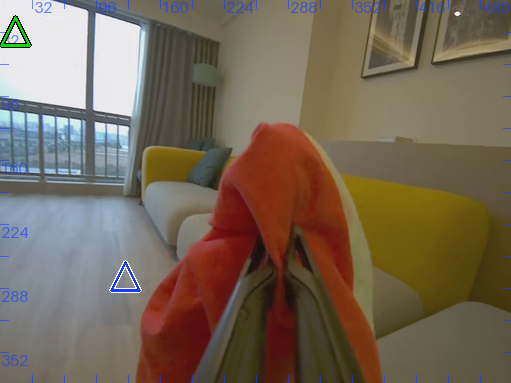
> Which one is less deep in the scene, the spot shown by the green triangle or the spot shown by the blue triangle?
The spot shown by the blue triangle.
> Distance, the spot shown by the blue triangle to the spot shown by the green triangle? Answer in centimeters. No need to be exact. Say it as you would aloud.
Three hundred nine centimetres.
